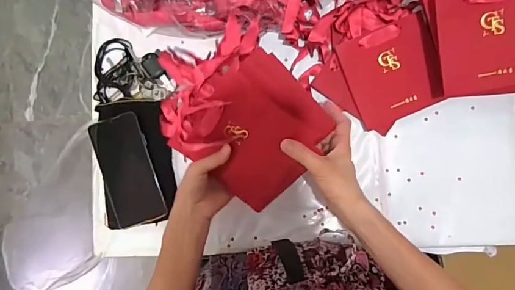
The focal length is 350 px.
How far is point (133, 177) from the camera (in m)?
0.546
